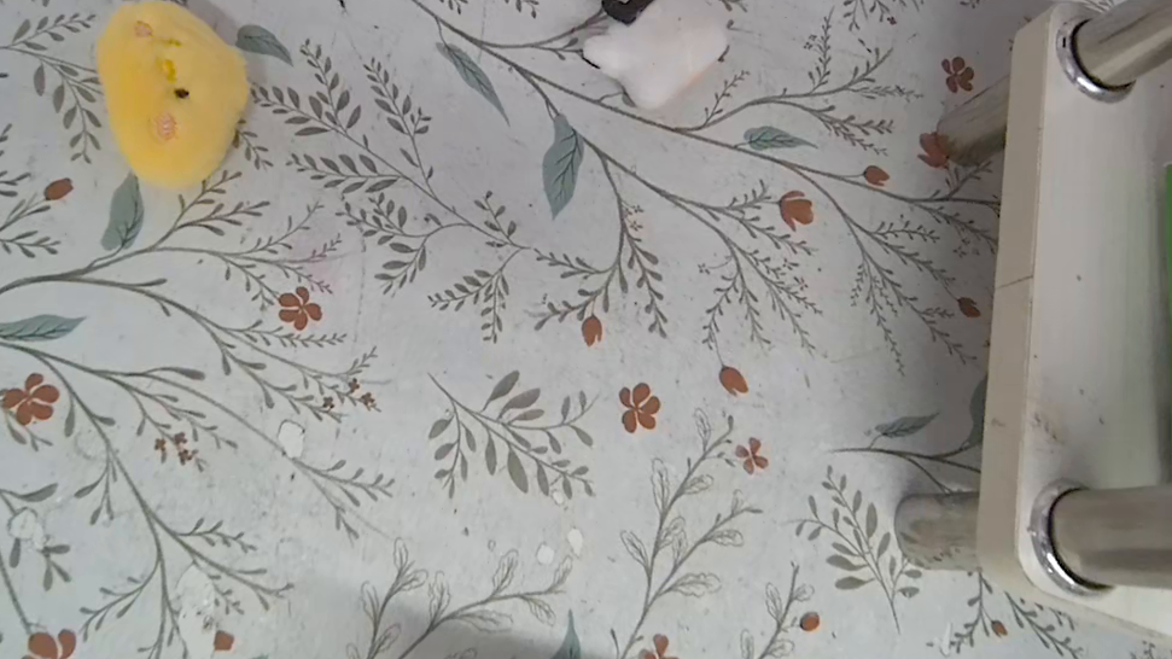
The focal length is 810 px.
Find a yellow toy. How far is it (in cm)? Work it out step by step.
Position in the image: (170, 68)
Edge pixels: (158, 1), (195, 185)
Size in pixels = sqrt((195 - 158)^2 + (185 - 1)^2) = 188 px
Physical size: about 6.1 cm
Distance from the camera = focal length * physical size / size in pixels = 810 * 6.1 / 188 = 26.3 cm
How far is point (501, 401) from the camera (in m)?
0.286
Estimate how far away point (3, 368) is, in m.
0.262
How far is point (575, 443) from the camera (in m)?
0.286
